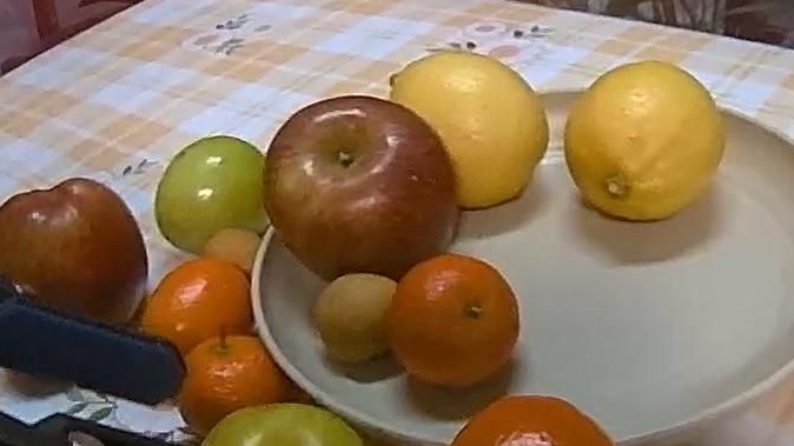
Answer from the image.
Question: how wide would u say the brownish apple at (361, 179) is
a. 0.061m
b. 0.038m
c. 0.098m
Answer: a. 0.061m

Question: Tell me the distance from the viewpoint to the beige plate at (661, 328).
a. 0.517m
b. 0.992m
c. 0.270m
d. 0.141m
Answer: c. 0.270m

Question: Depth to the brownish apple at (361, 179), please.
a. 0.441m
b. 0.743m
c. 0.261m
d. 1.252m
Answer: c. 0.261m

